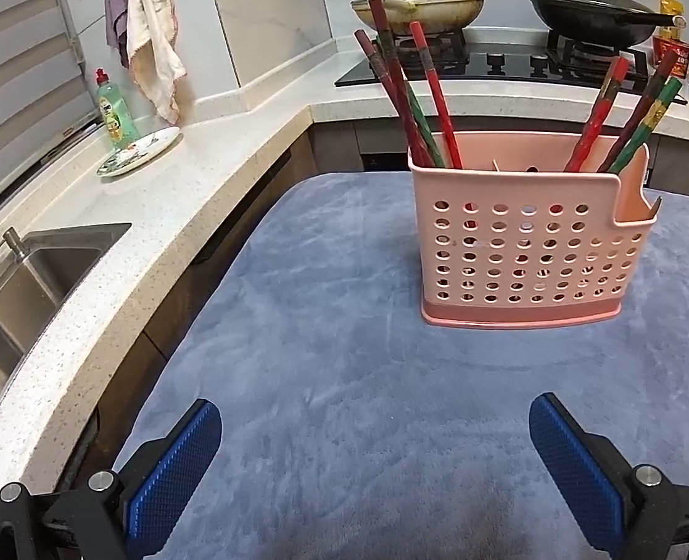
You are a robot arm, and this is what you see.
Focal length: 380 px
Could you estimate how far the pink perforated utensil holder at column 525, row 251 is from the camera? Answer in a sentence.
The camera's distance to the pink perforated utensil holder at column 525, row 251 comes out to 23.9 cm.
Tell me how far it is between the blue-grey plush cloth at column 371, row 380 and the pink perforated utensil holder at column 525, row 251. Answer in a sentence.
Between the blue-grey plush cloth at column 371, row 380 and the pink perforated utensil holder at column 525, row 251, the distance is 14.9 cm.
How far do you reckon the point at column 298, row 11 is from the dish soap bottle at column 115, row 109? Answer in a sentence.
The actual distance between the point at column 298, row 11 and the dish soap bottle at column 115, row 109 is close to 54.0 cm.
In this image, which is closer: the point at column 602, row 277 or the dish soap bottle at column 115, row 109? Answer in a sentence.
Between the dish soap bottle at column 115, row 109 and the point at column 602, row 277, the nearer to the camera turns out to be the point at column 602, row 277.
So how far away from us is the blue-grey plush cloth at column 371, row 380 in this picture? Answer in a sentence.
The photo places the blue-grey plush cloth at column 371, row 380 at a depth of 28.4 cm.
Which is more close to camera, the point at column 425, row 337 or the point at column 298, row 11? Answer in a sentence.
Weighing the point at column 425, row 337 against the point at column 298, row 11 for camera distance, the nearer is the point at column 425, row 337.
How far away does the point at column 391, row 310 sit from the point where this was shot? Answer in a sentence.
In camera coordinates, the point at column 391, row 310 has a depth of 33.2 cm.
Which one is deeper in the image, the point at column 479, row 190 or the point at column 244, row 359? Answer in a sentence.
Between the point at column 244, row 359 and the point at column 479, row 190, the object deeper in the scene is the point at column 244, row 359.
